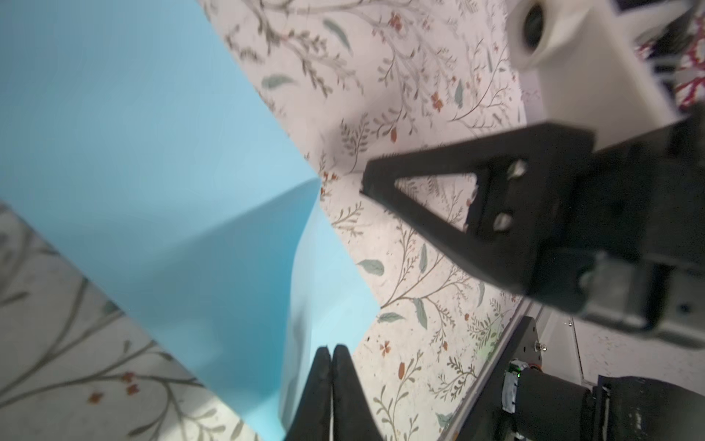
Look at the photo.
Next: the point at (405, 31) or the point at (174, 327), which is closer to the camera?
The point at (174, 327).

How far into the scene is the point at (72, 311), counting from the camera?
~9 centimetres.

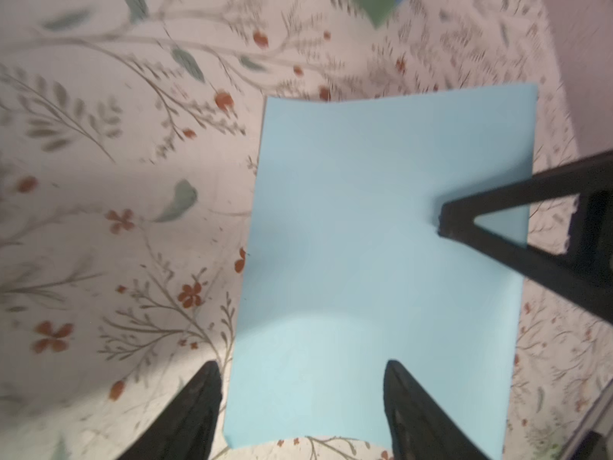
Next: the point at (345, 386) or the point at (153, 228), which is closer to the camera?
The point at (153, 228).

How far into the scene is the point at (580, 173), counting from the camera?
~10 centimetres.

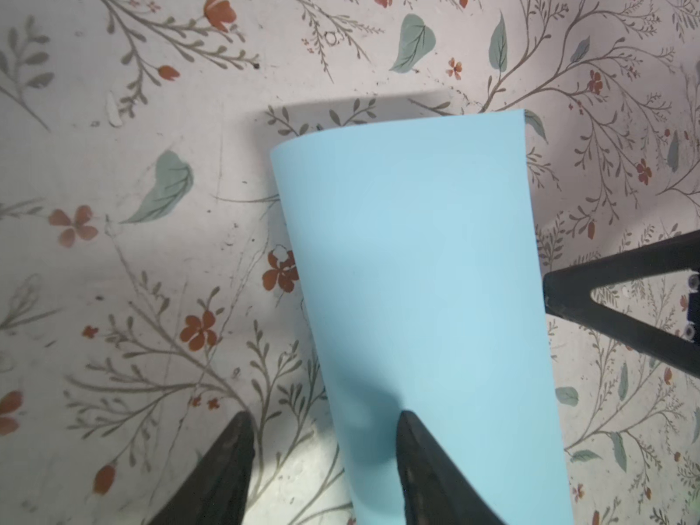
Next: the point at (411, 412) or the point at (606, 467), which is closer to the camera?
The point at (411, 412).

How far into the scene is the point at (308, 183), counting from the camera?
~9 centimetres.

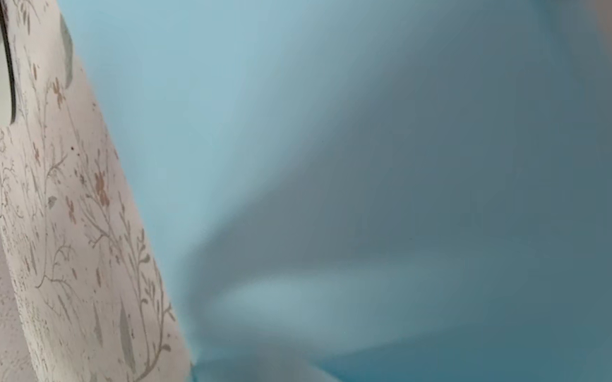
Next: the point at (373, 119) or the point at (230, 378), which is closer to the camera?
The point at (373, 119).

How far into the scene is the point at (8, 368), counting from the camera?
~61 centimetres.

